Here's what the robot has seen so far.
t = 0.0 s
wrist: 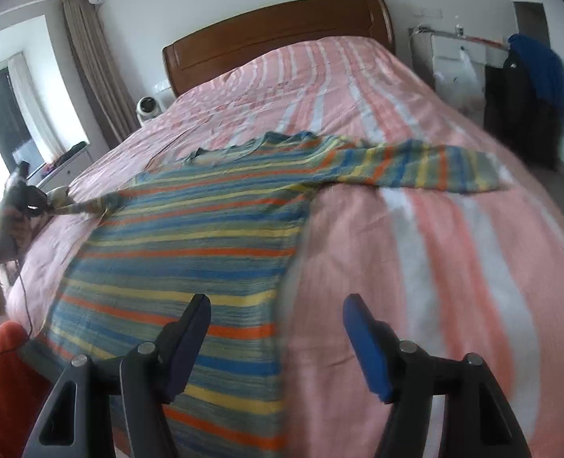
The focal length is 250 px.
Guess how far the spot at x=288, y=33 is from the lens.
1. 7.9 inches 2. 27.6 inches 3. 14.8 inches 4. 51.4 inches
4

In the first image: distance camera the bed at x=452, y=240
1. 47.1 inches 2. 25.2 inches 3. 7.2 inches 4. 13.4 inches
3

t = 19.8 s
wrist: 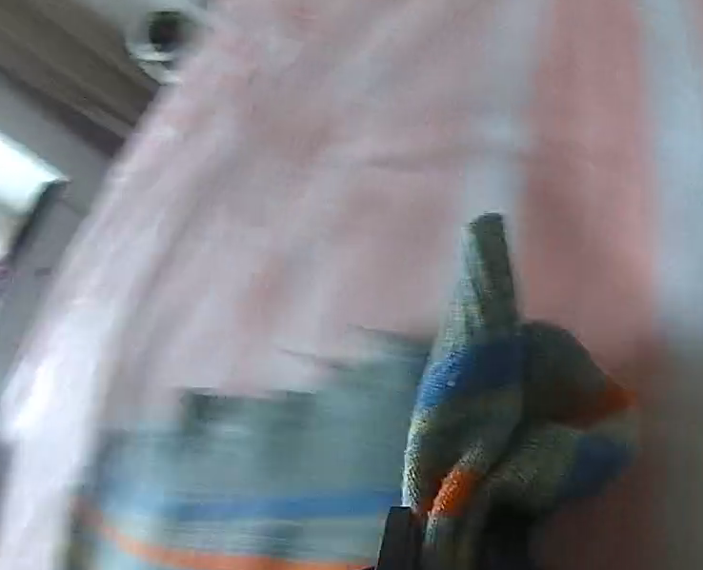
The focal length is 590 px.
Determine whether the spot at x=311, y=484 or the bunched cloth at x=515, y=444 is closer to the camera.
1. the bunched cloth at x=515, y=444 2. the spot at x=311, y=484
1

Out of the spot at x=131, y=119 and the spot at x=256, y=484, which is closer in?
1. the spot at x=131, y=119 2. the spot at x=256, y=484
2

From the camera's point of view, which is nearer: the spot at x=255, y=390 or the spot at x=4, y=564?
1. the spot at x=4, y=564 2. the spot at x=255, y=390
2

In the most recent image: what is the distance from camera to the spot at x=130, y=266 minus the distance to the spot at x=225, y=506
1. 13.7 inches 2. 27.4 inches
1

